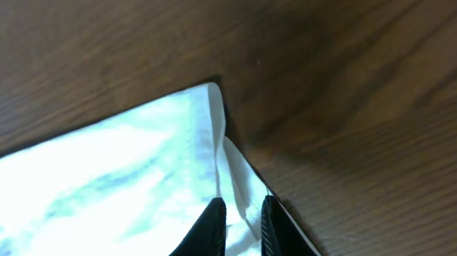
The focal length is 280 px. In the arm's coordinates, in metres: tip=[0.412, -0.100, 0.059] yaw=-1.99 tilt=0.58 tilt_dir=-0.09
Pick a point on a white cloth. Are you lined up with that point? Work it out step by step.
White cloth: at (92, 200)
Going straight down, the gripper lands at: (268, 189)
Error right in the picture ≈ -0.122 m
Error up in the picture ≈ -0.013 m
Picture right, in the arm's axes = (cos(yaw), sin(yaw)) = (cos(-1.99), sin(-1.99)) = (-0.407, -0.913)
Picture up, in the arm's axes = (-sin(yaw), cos(yaw)) = (0.913, -0.407)
Move = error right × picture right + error up × picture up = -0.122 × (-0.407, -0.913) + (-0.013) × (0.913, -0.407) = (0.038, 0.117) m
New position = tip + move = (0.412, -0.100) + (0.038, 0.117) = (0.450, 0.017) m
Distance to move = √(0.038² + 0.117²) = 0.123 m
Lined up (within 0.02 m)? 0.123 ≥ 0.02, so no
